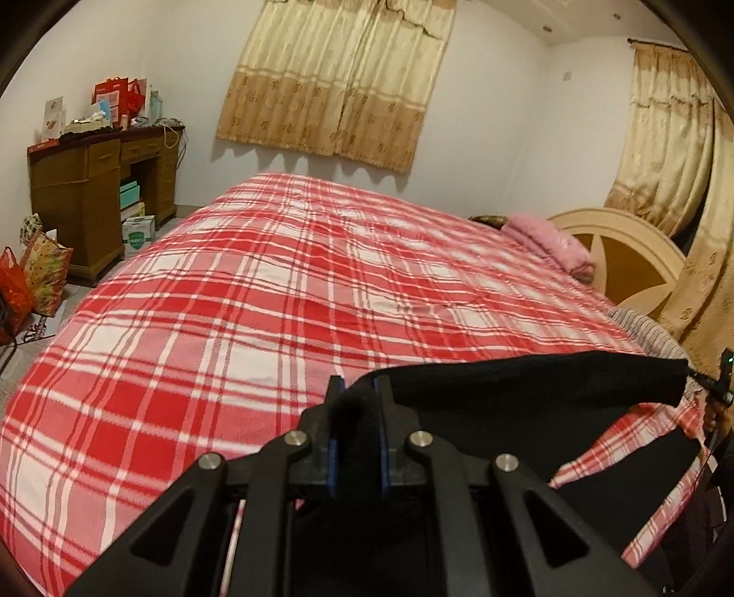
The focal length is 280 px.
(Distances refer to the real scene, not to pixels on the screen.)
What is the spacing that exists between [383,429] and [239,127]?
224.5 cm

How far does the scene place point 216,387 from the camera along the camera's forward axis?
196mm

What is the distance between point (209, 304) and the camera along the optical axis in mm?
268

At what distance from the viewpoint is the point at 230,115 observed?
1524 millimetres

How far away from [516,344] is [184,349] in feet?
1.552

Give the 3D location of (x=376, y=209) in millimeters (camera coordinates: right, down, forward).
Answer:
(64, -367, 938)

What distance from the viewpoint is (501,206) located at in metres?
2.269

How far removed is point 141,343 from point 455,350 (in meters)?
0.369

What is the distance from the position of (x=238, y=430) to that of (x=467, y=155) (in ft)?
8.259

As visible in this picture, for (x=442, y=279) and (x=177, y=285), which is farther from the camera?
(x=442, y=279)

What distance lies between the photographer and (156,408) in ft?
0.519

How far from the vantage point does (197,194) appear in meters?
1.866

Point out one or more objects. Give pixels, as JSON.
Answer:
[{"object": "wooden desk", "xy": [92, 192]}, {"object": "black pants", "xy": [528, 391]}]

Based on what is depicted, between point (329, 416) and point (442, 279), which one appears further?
point (442, 279)

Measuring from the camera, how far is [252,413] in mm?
191

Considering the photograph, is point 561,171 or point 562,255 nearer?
point 562,255

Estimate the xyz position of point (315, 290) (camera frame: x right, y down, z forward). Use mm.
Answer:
(-57, -31, 371)

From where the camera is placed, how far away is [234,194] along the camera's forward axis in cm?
70.8
